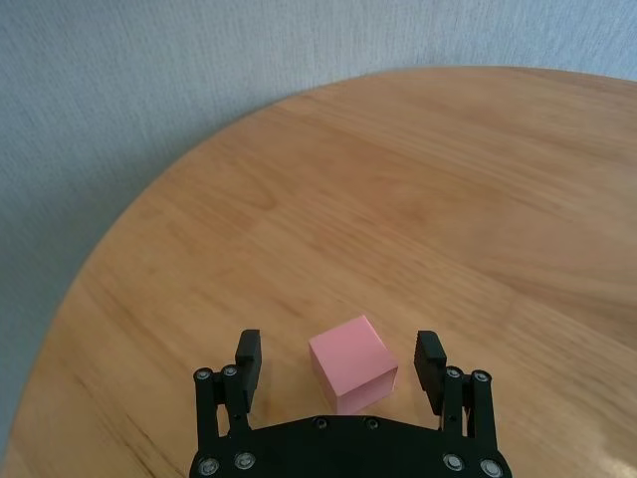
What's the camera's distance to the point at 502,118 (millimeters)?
349 millimeters.
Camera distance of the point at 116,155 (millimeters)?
377 millimeters, roughly.
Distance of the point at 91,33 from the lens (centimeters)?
Roughly 30.3 centimeters.
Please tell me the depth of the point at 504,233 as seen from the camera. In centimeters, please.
That's 25.8 centimeters.
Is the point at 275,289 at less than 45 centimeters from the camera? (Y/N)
Y.
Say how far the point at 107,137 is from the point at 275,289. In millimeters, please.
They're about 245 millimeters apart.
